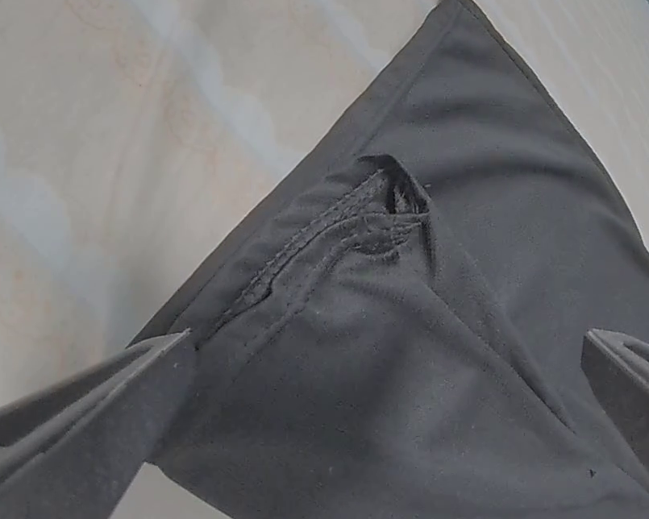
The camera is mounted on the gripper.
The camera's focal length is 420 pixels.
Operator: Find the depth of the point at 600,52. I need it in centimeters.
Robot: 38.0cm.
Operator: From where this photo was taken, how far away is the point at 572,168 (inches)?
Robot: 10.3in.
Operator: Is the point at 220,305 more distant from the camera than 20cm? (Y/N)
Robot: N.
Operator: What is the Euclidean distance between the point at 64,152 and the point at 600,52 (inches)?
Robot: 20.5in.
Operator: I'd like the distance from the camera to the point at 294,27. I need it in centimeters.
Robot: 16.2cm.
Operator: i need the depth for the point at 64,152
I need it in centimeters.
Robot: 11.4cm.
